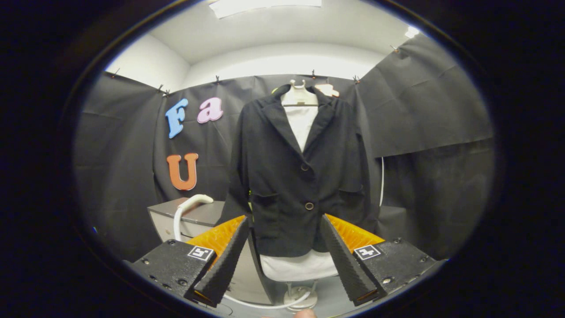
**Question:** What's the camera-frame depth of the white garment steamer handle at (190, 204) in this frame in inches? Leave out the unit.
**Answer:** 19.5

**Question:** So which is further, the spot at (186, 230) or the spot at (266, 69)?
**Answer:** spot at (266, 69)

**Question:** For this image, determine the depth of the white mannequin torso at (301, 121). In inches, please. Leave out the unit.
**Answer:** 16.3

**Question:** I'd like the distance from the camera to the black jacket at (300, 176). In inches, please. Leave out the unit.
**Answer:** 14.5

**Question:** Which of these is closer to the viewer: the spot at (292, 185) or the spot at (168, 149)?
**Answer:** spot at (292, 185)

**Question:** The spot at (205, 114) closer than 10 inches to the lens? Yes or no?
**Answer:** No

